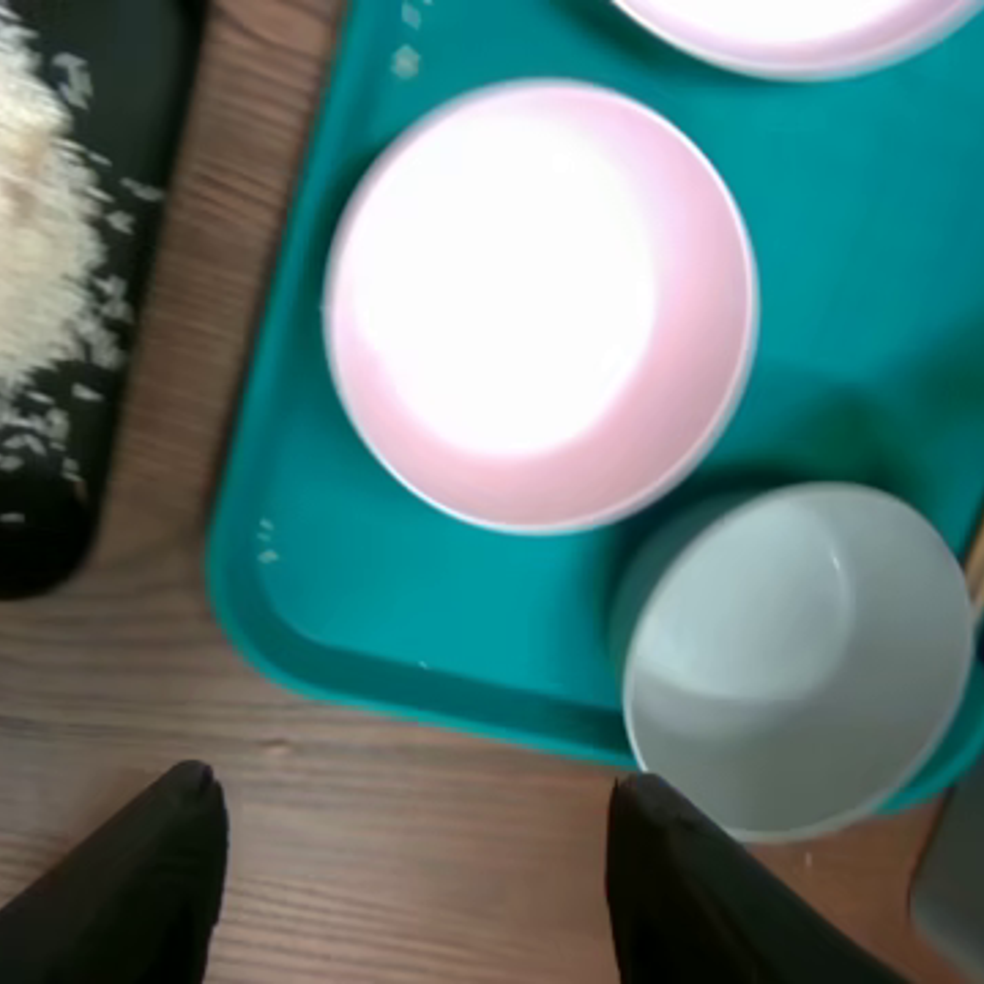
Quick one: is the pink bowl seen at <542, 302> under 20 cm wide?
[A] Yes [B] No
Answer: [A]
